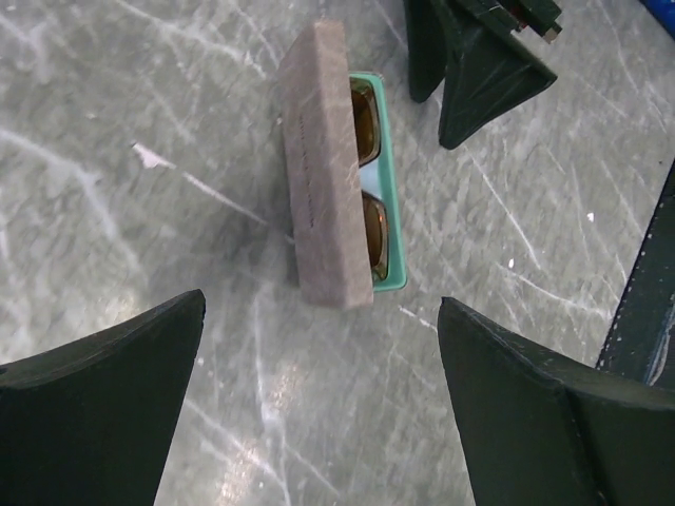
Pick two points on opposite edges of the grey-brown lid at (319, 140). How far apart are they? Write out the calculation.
Physical span ≈ 15.2 cm
Endpoints: (307, 28), (338, 307)
Span in the image = √((338 - 307)² + (307 - 28)²) = 281 px
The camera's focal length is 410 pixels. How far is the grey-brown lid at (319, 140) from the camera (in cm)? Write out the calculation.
Depth = focal length × physical span / span in the image = 410 × 15.2 / 281 = 22.2 cm
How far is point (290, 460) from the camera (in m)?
0.287
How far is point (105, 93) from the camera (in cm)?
25.7
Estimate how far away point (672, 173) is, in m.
0.431
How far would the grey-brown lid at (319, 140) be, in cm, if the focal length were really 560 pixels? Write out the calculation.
Depth = focal length × physical span / span in the image = 560 × 15.2 / 281 = 30.3 cm
